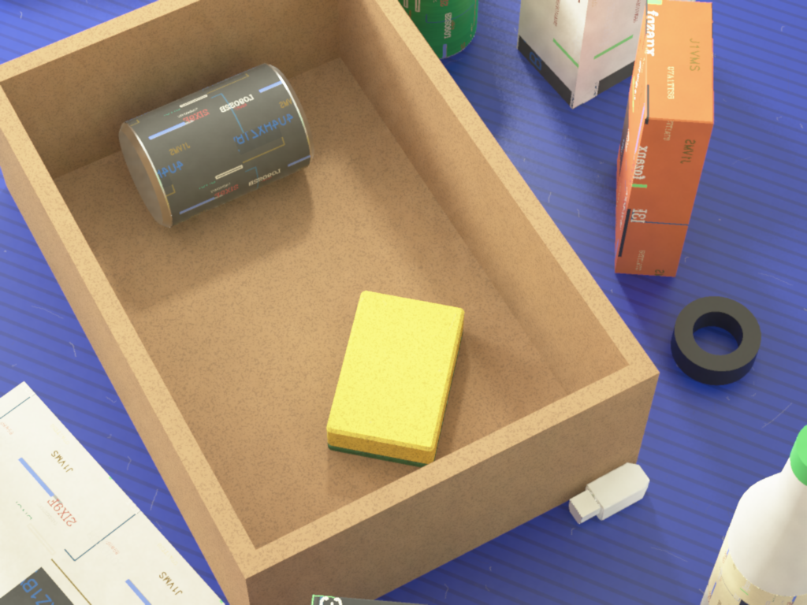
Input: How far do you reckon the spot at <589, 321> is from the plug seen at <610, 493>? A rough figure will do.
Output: About 11 centimeters, straight-line.
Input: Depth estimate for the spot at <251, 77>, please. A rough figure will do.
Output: I'd say 122 centimeters.
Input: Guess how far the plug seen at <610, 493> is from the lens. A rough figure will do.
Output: Its depth is about 113 centimeters.
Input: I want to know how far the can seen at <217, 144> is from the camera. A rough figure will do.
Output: 120 centimeters, roughly.
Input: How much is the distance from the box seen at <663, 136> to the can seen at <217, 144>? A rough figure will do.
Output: I'd say 29 centimeters.
